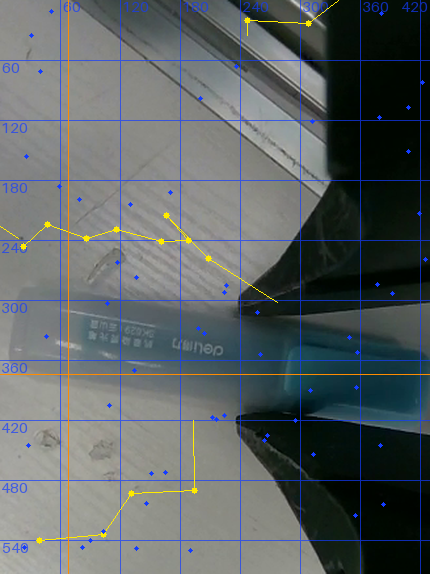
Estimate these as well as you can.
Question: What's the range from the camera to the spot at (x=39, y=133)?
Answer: ~153 mm

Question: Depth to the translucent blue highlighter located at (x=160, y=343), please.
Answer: ~140 mm

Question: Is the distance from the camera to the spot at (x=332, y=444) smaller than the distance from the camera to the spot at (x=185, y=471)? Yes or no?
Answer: yes

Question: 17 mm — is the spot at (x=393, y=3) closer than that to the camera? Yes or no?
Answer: no

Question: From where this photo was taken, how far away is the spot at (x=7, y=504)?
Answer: ~134 mm

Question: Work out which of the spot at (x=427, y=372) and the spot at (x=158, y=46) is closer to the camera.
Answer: the spot at (x=427, y=372)

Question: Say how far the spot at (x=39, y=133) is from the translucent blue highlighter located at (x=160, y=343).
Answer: ~71 mm

